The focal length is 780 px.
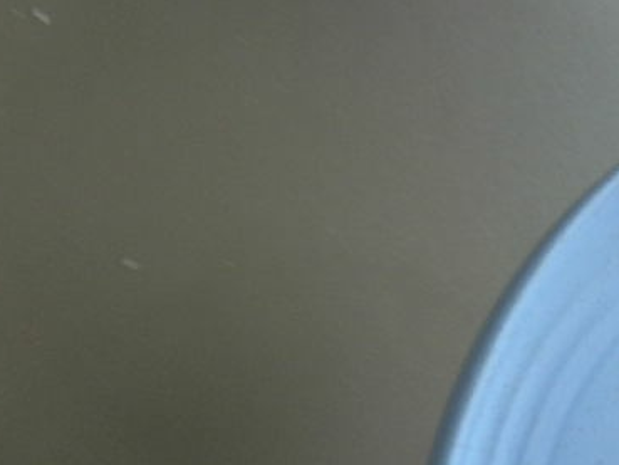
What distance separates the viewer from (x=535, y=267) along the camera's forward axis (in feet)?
0.547

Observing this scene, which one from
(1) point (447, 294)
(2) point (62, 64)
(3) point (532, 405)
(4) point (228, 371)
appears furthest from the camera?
(1) point (447, 294)

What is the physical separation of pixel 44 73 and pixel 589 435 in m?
0.174

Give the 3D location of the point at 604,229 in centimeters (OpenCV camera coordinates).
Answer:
(6.8, -0.1, 17.7)

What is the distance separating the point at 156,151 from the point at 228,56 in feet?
0.118

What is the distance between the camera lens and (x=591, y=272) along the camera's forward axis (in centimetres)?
18.0

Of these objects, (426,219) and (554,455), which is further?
(426,219)

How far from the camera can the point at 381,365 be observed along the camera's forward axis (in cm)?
26.0

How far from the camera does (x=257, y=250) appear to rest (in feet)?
0.801

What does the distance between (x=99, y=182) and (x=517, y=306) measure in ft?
0.414

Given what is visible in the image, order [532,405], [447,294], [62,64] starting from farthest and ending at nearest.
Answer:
[447,294] > [62,64] > [532,405]

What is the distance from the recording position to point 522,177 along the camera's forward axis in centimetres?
27.1

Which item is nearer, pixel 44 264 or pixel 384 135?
pixel 44 264

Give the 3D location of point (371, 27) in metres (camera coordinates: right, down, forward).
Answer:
(0.020, -0.066, 0.249)

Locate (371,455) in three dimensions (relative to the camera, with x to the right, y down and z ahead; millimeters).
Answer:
(21, 75, 262)

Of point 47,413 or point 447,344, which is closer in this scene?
point 47,413

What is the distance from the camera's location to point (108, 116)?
22.7 cm

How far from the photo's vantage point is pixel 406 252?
260 mm

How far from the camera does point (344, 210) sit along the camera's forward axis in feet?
0.826

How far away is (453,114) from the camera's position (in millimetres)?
261

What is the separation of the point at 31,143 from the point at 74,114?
0.047ft

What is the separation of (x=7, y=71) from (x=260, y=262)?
90 millimetres

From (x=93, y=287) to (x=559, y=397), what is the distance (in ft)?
0.435
